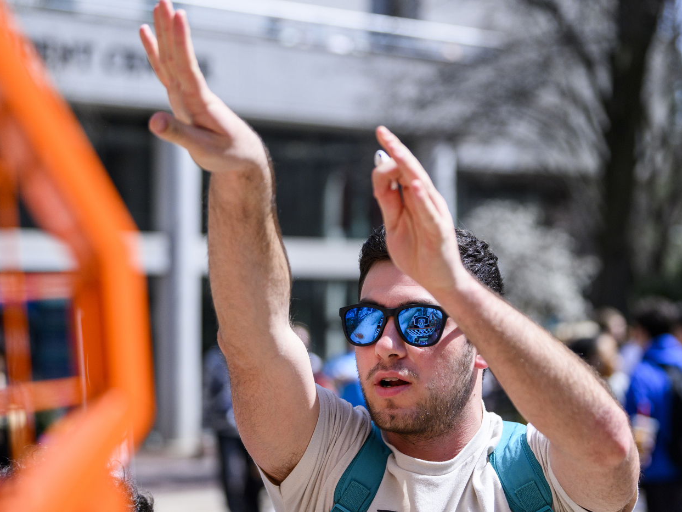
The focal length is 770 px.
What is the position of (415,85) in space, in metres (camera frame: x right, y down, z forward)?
(1.15, -2.61, 11.91)

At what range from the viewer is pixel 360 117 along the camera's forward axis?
13260mm

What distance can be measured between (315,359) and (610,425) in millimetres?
4277

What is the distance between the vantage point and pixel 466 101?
36.2 feet

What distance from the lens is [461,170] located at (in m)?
14.8

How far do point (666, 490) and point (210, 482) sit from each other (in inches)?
237

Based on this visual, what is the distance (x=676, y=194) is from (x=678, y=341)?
7.84 m

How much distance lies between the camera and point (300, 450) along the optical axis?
177 cm

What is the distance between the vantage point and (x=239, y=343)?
1682 millimetres

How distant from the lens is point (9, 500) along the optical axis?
2.46ft

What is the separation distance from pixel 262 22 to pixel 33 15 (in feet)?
13.6

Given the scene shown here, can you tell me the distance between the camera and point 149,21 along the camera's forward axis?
37.1 feet

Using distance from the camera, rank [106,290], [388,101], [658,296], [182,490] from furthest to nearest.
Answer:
[658,296] → [388,101] → [182,490] → [106,290]

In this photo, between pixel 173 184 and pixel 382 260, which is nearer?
pixel 382 260

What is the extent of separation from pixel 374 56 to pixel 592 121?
413 centimetres

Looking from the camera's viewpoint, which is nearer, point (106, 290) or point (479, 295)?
point (106, 290)

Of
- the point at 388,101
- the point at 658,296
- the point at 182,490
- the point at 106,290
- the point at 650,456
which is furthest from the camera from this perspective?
the point at 658,296

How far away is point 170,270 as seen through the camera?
12211 mm

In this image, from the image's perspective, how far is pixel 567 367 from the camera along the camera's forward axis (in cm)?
143

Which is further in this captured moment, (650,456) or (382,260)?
(650,456)

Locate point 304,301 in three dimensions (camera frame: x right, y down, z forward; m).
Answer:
(-0.64, 0.81, 13.67)

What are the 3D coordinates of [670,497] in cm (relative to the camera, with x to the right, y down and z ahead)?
(194, 142, 460)

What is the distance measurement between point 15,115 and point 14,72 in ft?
0.19
